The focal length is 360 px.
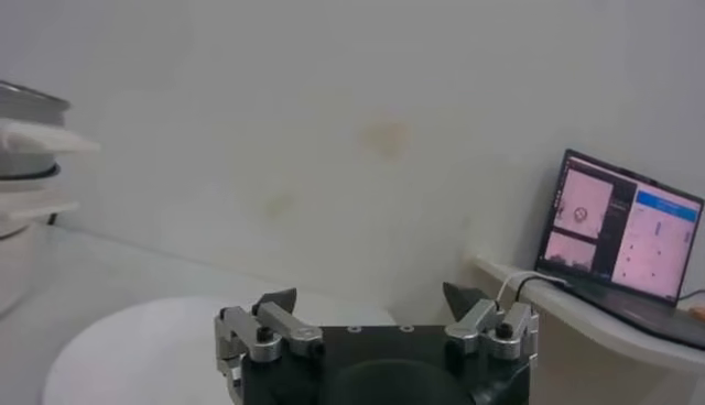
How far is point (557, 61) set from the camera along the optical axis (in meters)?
0.742

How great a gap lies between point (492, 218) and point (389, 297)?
0.273m

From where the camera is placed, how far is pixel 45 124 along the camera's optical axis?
326 mm

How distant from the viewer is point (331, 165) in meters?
0.686

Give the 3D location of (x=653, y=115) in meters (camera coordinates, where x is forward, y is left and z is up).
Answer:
(0.802, -0.667, 0.210)

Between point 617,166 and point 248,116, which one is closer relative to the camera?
point 248,116

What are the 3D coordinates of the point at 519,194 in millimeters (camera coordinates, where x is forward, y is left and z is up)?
(766, -347, 31)

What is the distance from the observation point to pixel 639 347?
1.329ft

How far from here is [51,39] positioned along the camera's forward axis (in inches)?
23.33

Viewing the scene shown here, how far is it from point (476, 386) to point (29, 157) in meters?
0.401

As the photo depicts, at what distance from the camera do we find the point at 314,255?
70.3cm

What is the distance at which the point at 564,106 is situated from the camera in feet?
2.488

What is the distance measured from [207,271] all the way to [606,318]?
623 mm

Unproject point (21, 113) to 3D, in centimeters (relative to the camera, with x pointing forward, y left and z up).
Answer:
(30.1, 27.9, 8.0)

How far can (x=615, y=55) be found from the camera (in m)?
0.765

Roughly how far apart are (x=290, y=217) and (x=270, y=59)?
28.5 cm

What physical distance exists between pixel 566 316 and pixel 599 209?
1.250 ft

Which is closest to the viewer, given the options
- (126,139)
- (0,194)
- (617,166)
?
(0,194)

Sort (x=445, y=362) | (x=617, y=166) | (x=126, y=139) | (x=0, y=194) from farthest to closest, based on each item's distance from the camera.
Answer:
(x=617, y=166)
(x=126, y=139)
(x=0, y=194)
(x=445, y=362)

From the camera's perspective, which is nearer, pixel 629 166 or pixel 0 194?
pixel 0 194

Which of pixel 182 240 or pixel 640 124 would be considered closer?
pixel 182 240

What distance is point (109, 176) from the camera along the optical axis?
62.0 centimetres

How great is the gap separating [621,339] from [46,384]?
54.8 cm
